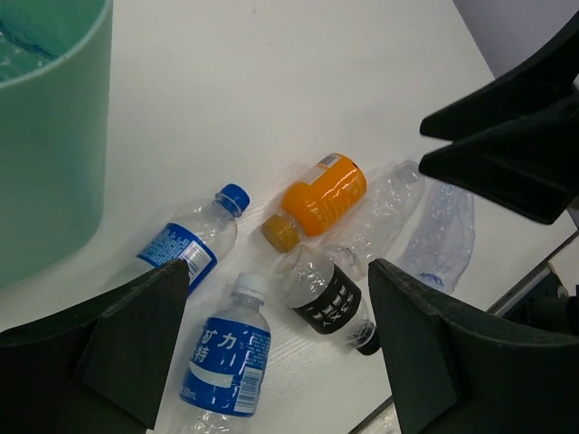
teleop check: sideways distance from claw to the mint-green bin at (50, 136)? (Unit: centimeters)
left: 8.2 cm

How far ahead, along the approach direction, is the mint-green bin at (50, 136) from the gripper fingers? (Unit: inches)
approx. 0.9 in

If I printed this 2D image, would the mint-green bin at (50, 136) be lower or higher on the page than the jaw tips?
higher

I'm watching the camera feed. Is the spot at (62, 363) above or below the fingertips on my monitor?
below

